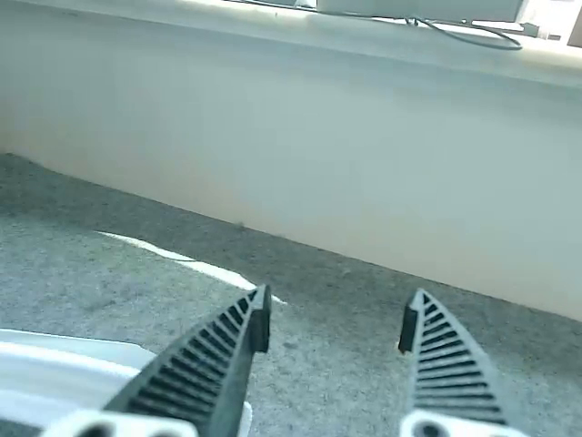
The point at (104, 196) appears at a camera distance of 0.61 metres.
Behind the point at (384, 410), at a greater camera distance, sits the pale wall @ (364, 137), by 0.14 metres.
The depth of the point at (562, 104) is 0.39 metres.
